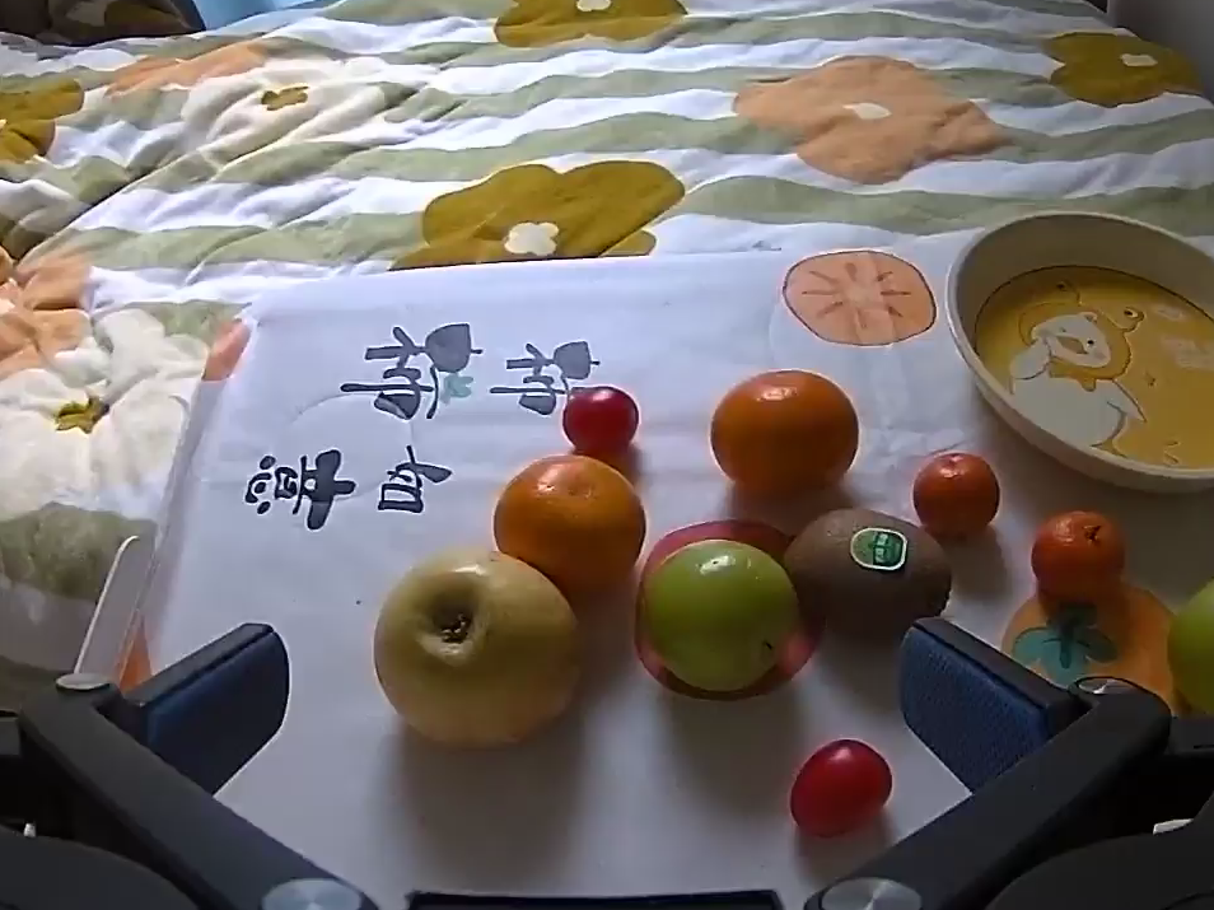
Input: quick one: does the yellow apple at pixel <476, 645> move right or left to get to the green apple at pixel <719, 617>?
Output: right
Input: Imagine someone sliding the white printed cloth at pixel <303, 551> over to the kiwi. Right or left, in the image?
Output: right
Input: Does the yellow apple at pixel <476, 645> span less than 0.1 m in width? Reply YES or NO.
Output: YES
